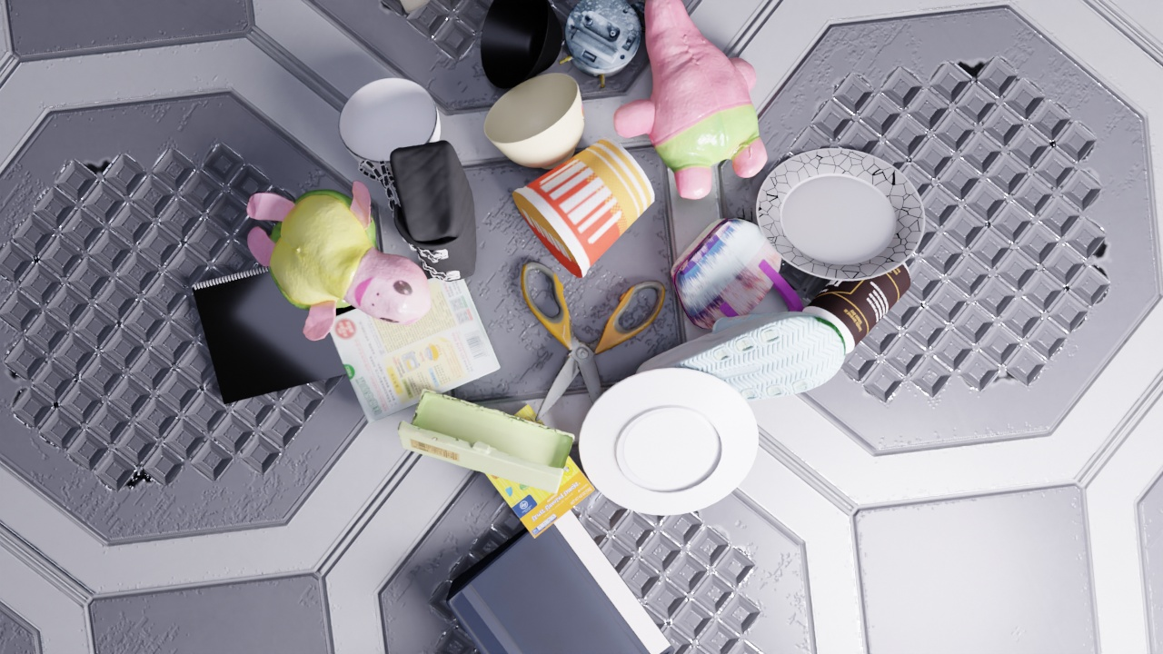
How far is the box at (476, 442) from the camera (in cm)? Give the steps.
Edges: (401, 423), (564, 471)
Real size ≈ 19.2 cm
Apparent size = √((564 − 401)² + (471 − 423)²) = 170 px
Focal length ≈ 830 px
Distance from the camera = focal length × real size / apparent size = 830 × 19.2 / 170 = 93.7 cm
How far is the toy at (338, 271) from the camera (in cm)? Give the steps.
Edges: (251, 197), (428, 310)
Real size ≈ 23.7 cm
Apparent size = √((428 − 251)² + (310 − 197)²) = 210 px
Distance from the camera = focal length × real size / apparent size = 830 × 23.7 / 210 = 93.7 cm
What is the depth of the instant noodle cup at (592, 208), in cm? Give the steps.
Edges: (540, 241), (636, 161)
Real size ≈ 14.4 cm
Apparent size = √((636 − 540)² + (241 − 161)²) = 125 px
Distance from the camera = focal length × real size / apparent size = 830 × 14.4 / 125 = 95.6 cm
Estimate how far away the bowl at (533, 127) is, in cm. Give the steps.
Edges: (483, 122), (584, 121)
Real size ≈ 11.7 cm
Apparent size = √((584 − 483)² + (122 − 121)²) = 101 px
Distance from the camera = focal length × real size / apparent size = 830 × 11.7 / 101 = 96.1 cm
